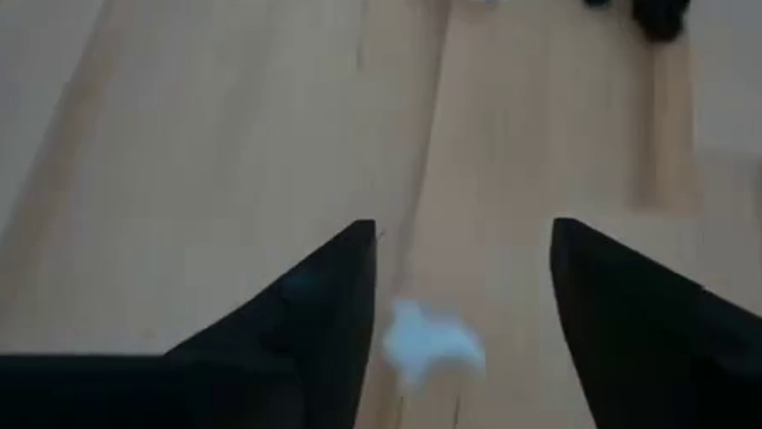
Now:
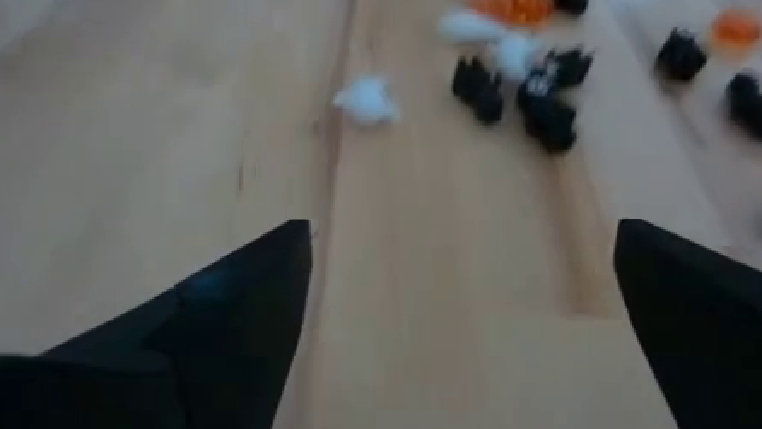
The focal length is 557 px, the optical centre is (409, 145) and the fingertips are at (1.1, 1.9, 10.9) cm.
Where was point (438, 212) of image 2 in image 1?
[532, 101]
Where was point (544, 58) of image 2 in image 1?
out of view
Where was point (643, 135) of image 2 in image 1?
[759, 27]
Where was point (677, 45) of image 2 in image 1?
out of view
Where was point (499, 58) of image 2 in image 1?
out of view
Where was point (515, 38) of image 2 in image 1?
out of view
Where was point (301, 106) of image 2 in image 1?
out of view
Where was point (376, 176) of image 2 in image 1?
[479, 60]
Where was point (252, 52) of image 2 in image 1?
out of view
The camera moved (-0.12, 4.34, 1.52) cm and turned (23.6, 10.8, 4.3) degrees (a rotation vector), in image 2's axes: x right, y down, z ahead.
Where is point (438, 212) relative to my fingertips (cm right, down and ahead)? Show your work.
Match in image 1: (532, 101)
Lens distortion: small
Corrected for the turn = (532, 101) rotated by (-23.6, -10.8, -4.3) degrees = (432, 331)
Shift in y = 331 - 212 = 119 px
Pixels from centre = 331 - 145 = 186 px
Depth = (focal length * move down - pixels from centre * move ahead) / shift = (557 * 4.34 - 186 * 1.52) / 119 = (2417.38 - 282.72) / 119 = 2134.66 / 119 = 17.9 cm
Right of the camera = (x - centre x) * depth / focal length = (438 - 409) * 17.9 / 557 = 0.9 cm
Down from the camera = (y - centre y) * depth / focal length = (212 - 145) * 17.9 / 557 = 2.2 cm
Offset = (right, down, depth) - fingertips = (0.9, 2.2, 17.9) - (1.1, 1.9, 10.9) = (-0.2, 0.3, 7.0) cm
Between the fingers? no
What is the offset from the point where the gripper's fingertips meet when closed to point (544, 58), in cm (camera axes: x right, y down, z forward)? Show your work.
Match in image 1: out of view, so can't triangulate
Depth ~ 24.3 cm
Right of the camera = (x - centre x) * depth / focal length = (544 - 409) * 24.3 / 557 = 5.9 cm
Down from the camera = (y - centre y) * depth / focal length = (58 - 145) * 24.3 / 557 = -3.8 cm
Offset = (right, down, depth) - fingertips = (5.9, -3.8, 24.3) - (1.1, 1.9, 10.9) = (4.8, -5.7, 13.4) cm
Between the fingers? no
